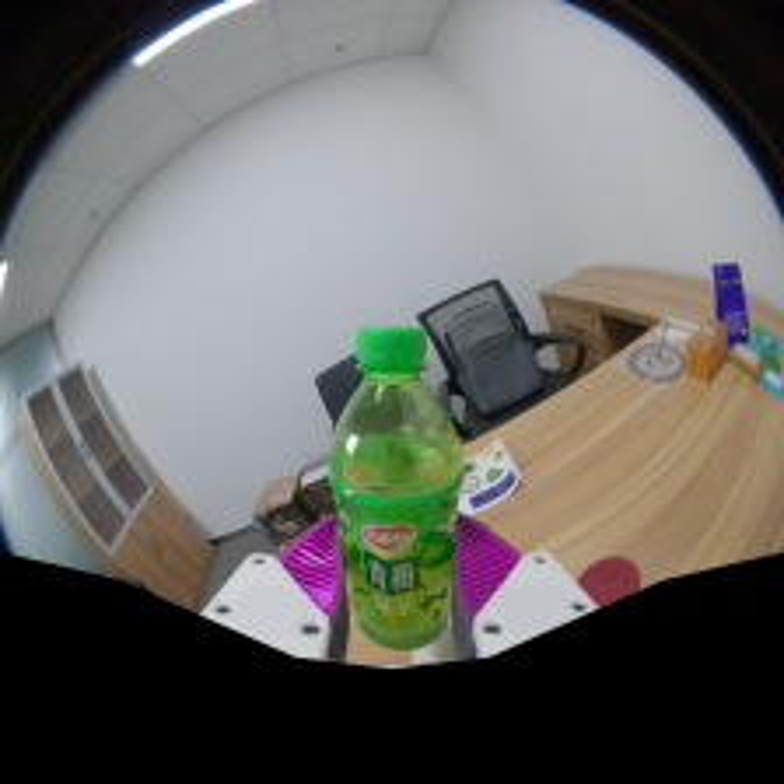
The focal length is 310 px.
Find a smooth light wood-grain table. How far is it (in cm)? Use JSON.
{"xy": [631, 439], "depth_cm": 38.5}
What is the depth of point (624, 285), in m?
0.871
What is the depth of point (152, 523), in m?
1.456
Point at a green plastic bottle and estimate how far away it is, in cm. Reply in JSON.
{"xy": [397, 498], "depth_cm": 9.0}
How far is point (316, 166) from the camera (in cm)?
123.6
